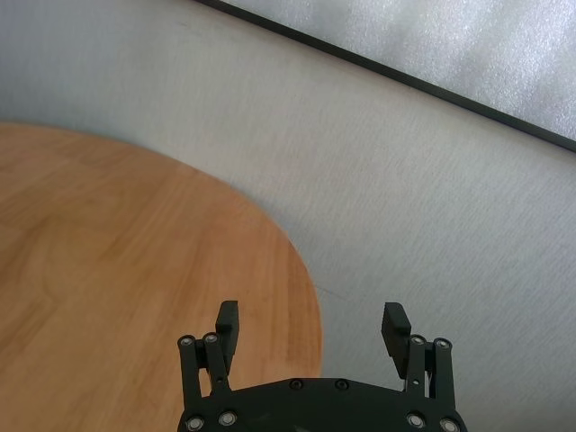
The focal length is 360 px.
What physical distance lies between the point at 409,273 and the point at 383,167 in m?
0.18

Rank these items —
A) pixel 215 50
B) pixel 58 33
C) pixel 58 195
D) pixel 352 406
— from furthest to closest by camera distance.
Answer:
pixel 58 33 > pixel 215 50 > pixel 58 195 > pixel 352 406

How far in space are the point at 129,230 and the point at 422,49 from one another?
409 millimetres

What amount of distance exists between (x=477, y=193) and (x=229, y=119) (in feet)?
1.25

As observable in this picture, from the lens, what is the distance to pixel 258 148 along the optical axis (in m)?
0.56

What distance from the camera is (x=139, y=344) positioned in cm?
28.5

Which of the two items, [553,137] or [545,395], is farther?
[545,395]

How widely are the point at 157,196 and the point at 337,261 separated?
0.999ft

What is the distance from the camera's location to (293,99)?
1.685ft

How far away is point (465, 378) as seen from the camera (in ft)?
2.05

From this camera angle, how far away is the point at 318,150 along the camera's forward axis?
0.53 meters

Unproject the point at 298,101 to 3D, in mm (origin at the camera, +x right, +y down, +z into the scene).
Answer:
(15, -169, 513)

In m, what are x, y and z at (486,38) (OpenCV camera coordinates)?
(0.229, -0.208, 0.406)

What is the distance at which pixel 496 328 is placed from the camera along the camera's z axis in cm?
57.1

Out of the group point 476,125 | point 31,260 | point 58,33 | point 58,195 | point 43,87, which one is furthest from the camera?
point 43,87

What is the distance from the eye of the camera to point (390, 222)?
549 mm

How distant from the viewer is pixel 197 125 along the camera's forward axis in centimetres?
56.8

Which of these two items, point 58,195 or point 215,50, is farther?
point 215,50

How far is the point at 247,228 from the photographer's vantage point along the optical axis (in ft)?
1.61

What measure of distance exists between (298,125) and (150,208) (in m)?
0.24

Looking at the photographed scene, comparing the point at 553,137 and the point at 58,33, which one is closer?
the point at 553,137

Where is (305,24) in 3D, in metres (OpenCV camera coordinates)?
(0.022, -0.247, 0.450)

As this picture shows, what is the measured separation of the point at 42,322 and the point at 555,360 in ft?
2.31
